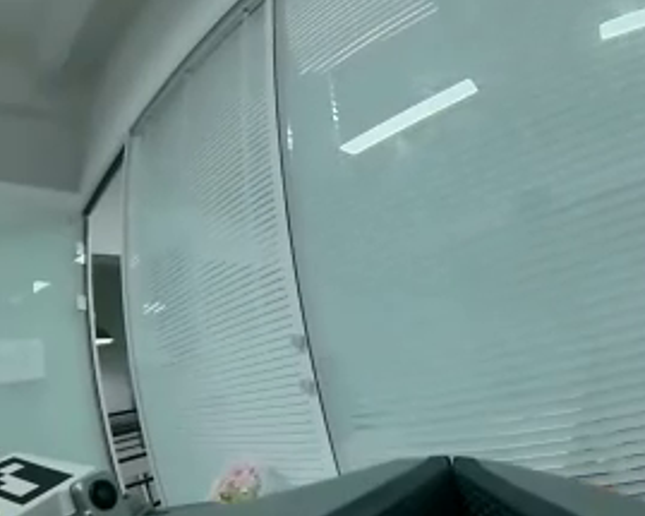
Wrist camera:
* **the spot at pixel (x=169, y=469) vs the spot at pixel (x=487, y=82) nearer:** The spot at pixel (x=487, y=82)
* **the spot at pixel (x=257, y=162) vs the spot at pixel (x=315, y=330) nearer:** The spot at pixel (x=315, y=330)
* **the spot at pixel (x=466, y=109) vs the spot at pixel (x=240, y=157) nearer:** The spot at pixel (x=466, y=109)
* **the spot at pixel (x=543, y=123) distance from lens:** 492 mm
* **dist the spot at pixel (x=487, y=82) to the spot at pixel (x=543, y=123):** 135 mm
